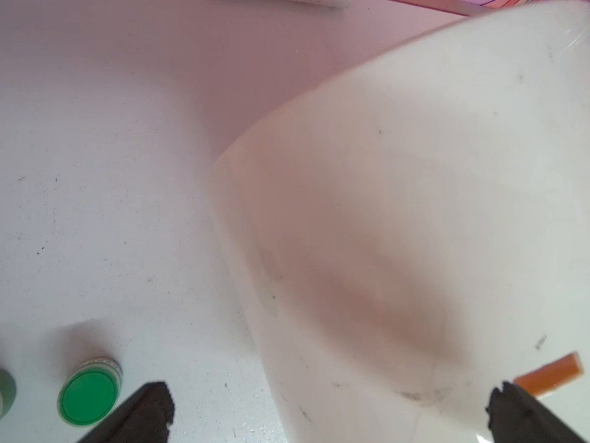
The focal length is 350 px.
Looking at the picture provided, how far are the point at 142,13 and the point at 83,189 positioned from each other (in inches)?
5.95

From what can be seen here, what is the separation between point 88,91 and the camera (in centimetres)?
28.7

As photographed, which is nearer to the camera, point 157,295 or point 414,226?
point 414,226

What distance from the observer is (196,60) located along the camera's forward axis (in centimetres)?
32.0

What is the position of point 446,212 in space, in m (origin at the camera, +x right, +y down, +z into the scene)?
(0.048, -0.003, 0.105)

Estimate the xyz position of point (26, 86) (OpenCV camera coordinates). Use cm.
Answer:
(-19.6, -9.4, 27.3)

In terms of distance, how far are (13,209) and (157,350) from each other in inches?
5.45

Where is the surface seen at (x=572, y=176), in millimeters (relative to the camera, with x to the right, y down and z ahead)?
(91, -14, 104)

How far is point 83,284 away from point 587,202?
0.30 m

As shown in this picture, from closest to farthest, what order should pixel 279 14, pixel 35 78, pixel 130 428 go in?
pixel 130 428
pixel 35 78
pixel 279 14

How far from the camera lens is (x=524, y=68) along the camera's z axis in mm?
105

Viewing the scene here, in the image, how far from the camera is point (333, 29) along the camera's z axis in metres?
0.38

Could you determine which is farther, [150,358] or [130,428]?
[150,358]

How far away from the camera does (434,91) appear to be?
0.343ft

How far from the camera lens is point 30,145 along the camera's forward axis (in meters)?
0.27

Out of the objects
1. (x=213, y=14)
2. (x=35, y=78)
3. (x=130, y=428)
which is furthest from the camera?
(x=213, y=14)

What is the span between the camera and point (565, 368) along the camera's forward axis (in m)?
0.10

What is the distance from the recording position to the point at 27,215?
265 millimetres

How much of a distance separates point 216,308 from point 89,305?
9.1cm

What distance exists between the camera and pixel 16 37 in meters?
0.27

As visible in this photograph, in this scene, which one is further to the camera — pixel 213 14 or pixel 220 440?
pixel 213 14

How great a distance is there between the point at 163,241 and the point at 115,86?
0.407ft

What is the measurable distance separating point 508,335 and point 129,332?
0.26 m
